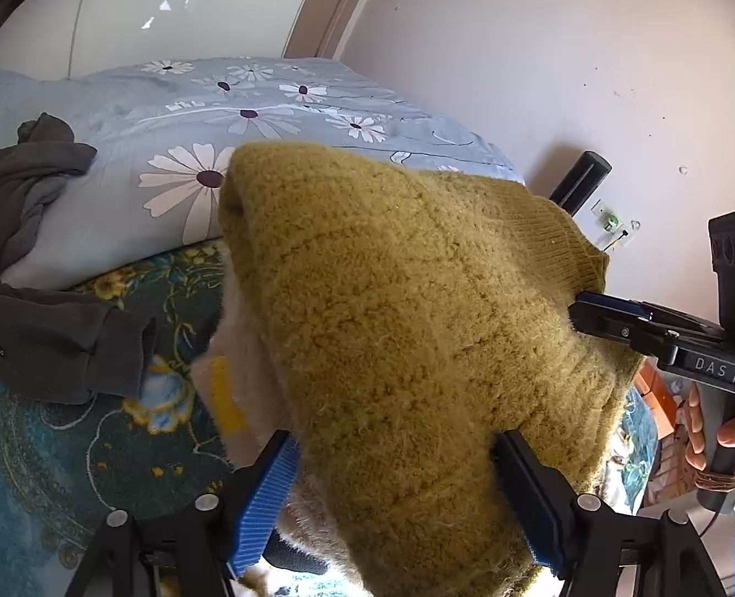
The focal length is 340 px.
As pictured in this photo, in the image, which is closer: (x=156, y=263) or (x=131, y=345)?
(x=131, y=345)

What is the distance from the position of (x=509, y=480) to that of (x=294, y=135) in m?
0.567

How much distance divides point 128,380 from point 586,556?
1.027ft

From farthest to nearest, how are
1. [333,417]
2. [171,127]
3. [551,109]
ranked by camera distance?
[551,109], [171,127], [333,417]

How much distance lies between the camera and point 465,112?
1754mm

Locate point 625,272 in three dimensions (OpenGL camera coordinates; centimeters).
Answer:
(129.3, 17.9, -134.2)

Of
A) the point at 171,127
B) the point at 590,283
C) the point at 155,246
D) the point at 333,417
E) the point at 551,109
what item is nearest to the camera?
the point at 333,417

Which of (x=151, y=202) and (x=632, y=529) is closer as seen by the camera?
(x=632, y=529)

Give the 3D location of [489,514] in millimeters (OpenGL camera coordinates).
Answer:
(37, -65, -82)

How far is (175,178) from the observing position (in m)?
0.370

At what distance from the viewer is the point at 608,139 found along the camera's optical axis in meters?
1.219

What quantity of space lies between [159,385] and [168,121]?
503 millimetres

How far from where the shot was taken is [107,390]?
217 mm

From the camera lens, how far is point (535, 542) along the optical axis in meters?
0.062

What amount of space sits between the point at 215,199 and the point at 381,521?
1.283 ft

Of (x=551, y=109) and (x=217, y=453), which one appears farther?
(x=551, y=109)

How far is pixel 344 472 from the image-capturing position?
8.5 cm

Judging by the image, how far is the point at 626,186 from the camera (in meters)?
1.226

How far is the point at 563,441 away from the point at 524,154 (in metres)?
1.869

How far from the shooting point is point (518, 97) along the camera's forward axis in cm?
149.0

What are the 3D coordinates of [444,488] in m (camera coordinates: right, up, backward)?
(0.022, -0.054, -0.084)

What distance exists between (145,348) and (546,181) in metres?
1.850

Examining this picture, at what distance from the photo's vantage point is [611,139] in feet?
3.964
